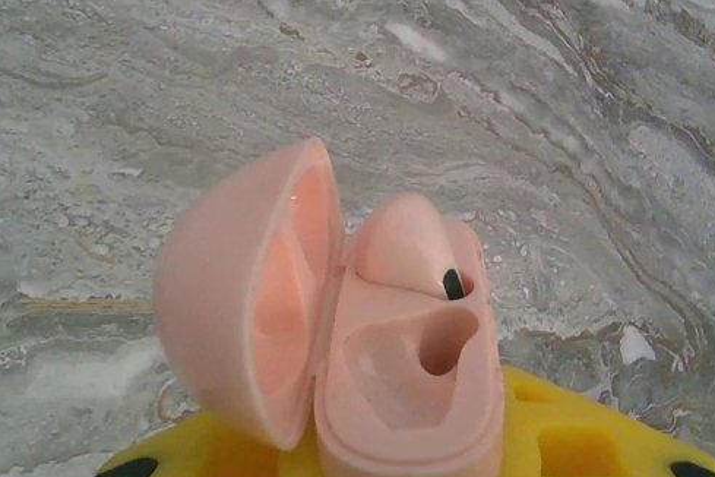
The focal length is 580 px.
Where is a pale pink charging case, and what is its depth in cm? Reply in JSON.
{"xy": [402, 406], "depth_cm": 6.3}
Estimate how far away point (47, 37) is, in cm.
20.5
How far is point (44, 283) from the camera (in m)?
0.18
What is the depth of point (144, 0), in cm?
22.7
